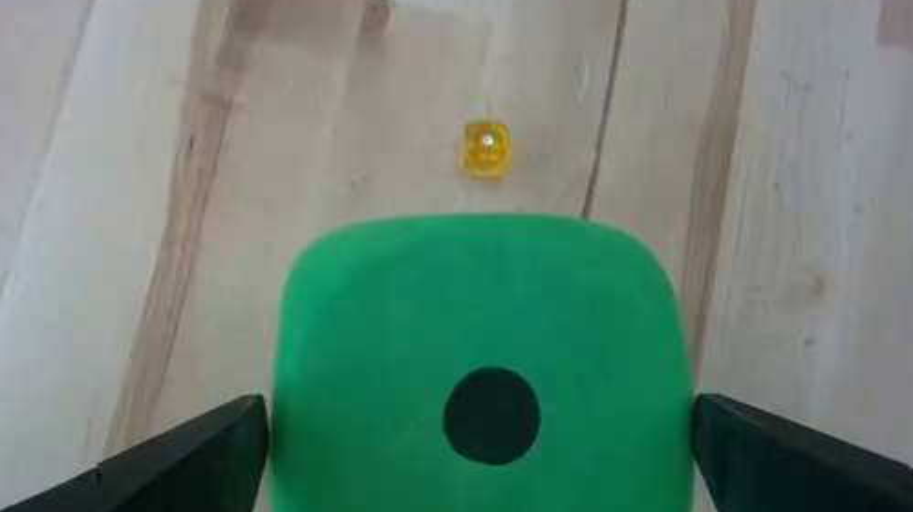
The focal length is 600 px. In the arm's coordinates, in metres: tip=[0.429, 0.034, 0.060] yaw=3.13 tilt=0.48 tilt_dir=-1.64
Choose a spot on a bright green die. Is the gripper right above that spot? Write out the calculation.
Bright green die: at (480, 417)
Spot straight below the gripper: (484, 415)
Gap right in the image ≈ -0.002 m
Gap up in the image ≈ 0.000 m
Image right, in the arm's axes = (cos(yaw), sin(yaw)) = (cos(3.13), sin(3.13)) = (-1.000, 0.012)
Image up, in the arm's axes = (-sin(yaw), cos(yaw)) = (-0.012, -1.000)
Move = gap right × image right + gap up × image up = -0.002 × (-1.000, 0.012) + 0.000 × (-0.012, -1.000) = (0.002, 0.000) m
Target = tip + move = (0.429, 0.034) + (0.002, 0.000) = (0.431, 0.034) m
Distance to move = √(0.002² + 0.000²) = 0.002 m
Lined up (within 0.02 m)? 0.002 < 0.02, so yes
